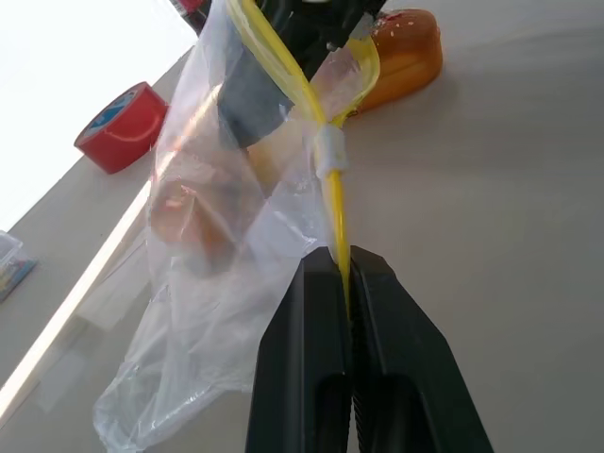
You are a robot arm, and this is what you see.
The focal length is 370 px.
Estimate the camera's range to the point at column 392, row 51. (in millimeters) 204 mm
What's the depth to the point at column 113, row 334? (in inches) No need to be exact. 9 in
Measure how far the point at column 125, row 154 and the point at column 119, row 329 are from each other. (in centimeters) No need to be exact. 26 cm
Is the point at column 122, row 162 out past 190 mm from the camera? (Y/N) Y
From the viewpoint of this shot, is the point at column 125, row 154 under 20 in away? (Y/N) Y
